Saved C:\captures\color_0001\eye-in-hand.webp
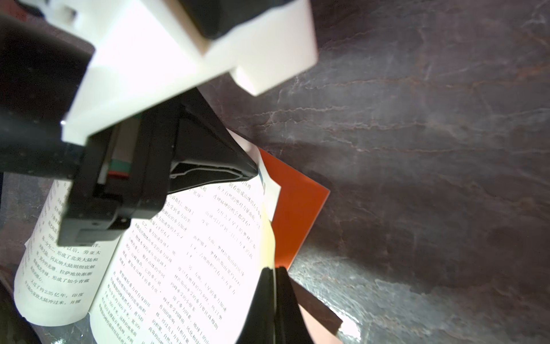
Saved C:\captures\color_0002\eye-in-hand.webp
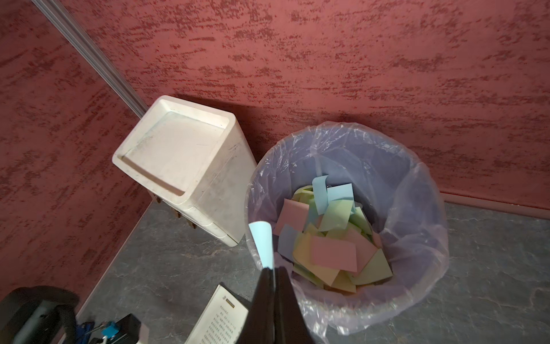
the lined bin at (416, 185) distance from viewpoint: 24.8 cm
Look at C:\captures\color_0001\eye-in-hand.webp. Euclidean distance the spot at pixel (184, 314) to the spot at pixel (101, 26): 21.2 cm
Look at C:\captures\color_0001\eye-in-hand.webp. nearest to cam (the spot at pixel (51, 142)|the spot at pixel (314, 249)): the spot at pixel (51, 142)
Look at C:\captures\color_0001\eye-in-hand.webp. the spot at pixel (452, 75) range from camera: 12.7 cm
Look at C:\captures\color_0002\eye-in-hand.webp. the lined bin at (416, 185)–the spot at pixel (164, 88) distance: 62.3 cm
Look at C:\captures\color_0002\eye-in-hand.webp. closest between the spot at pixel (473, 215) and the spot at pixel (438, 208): the spot at pixel (438, 208)
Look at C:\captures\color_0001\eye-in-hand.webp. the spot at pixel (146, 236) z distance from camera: 21.0 cm
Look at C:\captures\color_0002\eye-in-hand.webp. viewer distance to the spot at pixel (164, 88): 55.1 cm
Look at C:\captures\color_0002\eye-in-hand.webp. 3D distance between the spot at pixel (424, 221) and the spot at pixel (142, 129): 59.0 cm
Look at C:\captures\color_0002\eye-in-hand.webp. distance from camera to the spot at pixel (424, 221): 22.9 cm
